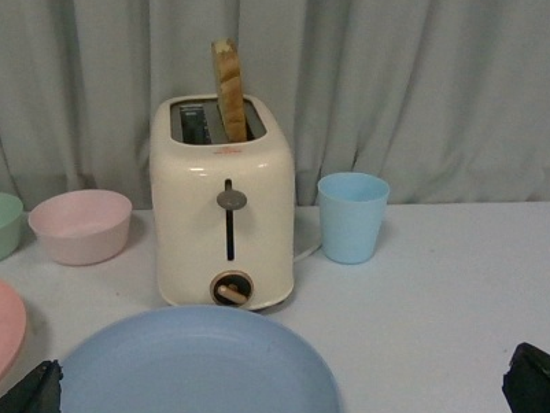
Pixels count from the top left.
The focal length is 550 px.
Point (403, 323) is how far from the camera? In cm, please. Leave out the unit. 52.6
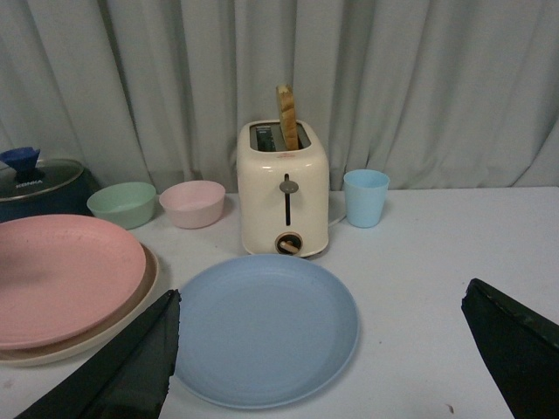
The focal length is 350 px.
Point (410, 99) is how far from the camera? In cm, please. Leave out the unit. 60.7
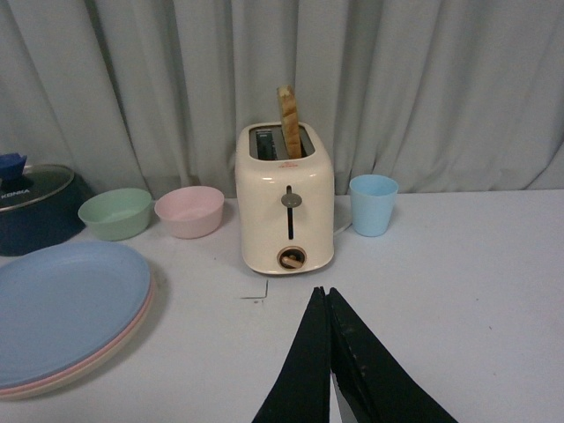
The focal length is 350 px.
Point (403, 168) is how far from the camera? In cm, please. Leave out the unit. 64.8
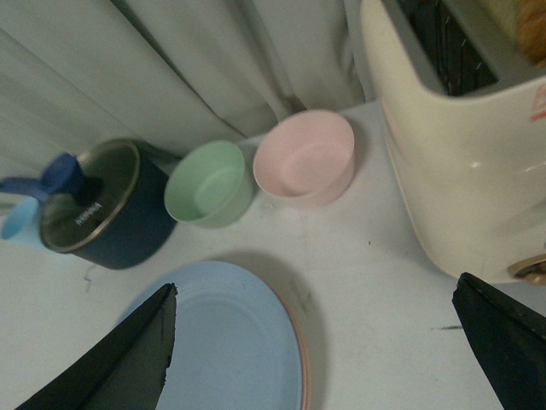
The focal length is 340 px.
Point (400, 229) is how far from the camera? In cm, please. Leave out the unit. 32.3
